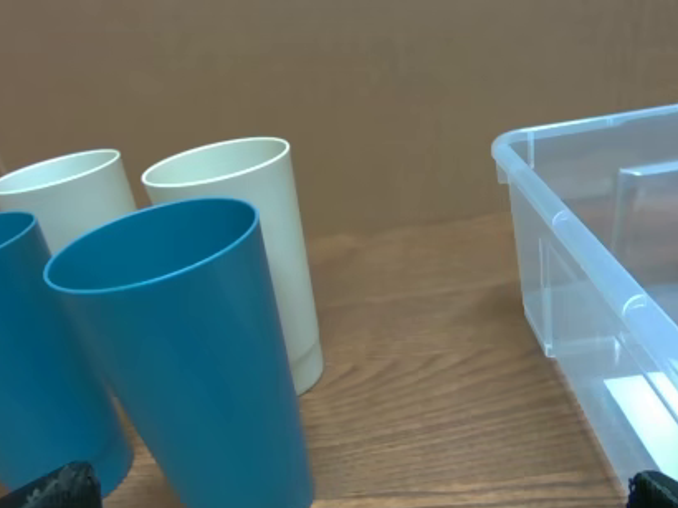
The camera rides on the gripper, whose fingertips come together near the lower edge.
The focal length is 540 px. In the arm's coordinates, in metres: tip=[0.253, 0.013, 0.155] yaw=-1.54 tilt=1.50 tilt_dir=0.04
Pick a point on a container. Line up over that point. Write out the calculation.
Container: pixel (632, 182)
Going straight down, the gripper lands: below the image
Gap right in the image ≈ 0.183 m
Gap up in the image ≈ 0.312 m
Image right, in the arm's axes = (cos(yaw), sin(yaw)) = (cos(-1.54), sin(-1.54)) = (0.031, -1.000)
Image up, in the arm's axes = (-sin(yaw), cos(yaw)) = (1.000, 0.031)
Move = gap right * image right + gap up * image up = 0.183 * (0.031, -1.000) + 0.312 * (1.000, 0.031) = (0.318, -0.173) m
Goal = tip + move = (0.253, 0.013) + (0.318, -0.173) = (0.571, -0.160) m
Distance to move = sqrt(0.318^2 + (-0.173)^2) = 0.362 m
Lined up before the move (within 0.02 m)? 0.362 >= 0.02, so no
